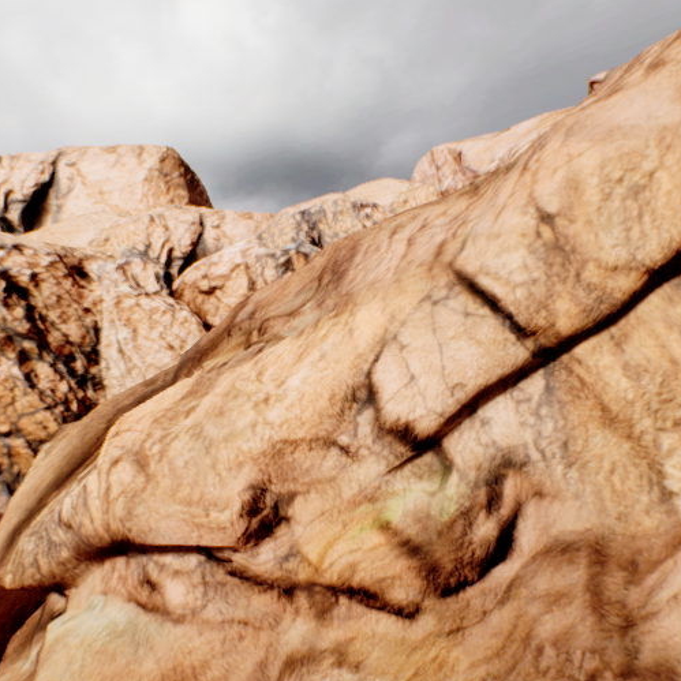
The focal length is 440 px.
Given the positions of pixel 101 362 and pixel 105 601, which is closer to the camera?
pixel 105 601

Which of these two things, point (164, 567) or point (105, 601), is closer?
point (164, 567)

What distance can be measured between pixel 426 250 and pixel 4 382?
29.0 metres

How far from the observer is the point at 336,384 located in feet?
20.5

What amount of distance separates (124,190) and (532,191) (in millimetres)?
69003

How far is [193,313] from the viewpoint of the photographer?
38313 mm

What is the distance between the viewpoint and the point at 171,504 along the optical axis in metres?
5.96

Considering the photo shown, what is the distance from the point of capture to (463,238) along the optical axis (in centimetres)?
793

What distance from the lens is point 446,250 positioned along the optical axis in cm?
780

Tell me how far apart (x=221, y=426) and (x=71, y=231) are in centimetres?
4390

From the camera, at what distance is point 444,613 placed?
6205 mm

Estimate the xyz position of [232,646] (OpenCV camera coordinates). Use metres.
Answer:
(-1.67, 4.73, 6.36)

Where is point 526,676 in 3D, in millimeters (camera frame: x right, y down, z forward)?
(2660, 4815, 5822)

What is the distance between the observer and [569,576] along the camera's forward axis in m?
6.03

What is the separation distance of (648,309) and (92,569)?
10541 mm

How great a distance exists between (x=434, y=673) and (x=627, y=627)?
107 inches

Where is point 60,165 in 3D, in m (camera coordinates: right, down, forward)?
(-40.44, -24.91, 66.06)

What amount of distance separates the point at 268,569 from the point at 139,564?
224 centimetres

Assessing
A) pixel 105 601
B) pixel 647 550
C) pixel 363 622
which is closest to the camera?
pixel 647 550

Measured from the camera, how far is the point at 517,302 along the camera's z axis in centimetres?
642

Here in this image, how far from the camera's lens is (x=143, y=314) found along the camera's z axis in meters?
35.2

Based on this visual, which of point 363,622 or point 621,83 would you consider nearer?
point 363,622

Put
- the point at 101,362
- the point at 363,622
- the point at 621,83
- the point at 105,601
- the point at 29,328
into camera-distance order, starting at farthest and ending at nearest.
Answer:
the point at 101,362
the point at 29,328
the point at 621,83
the point at 105,601
the point at 363,622
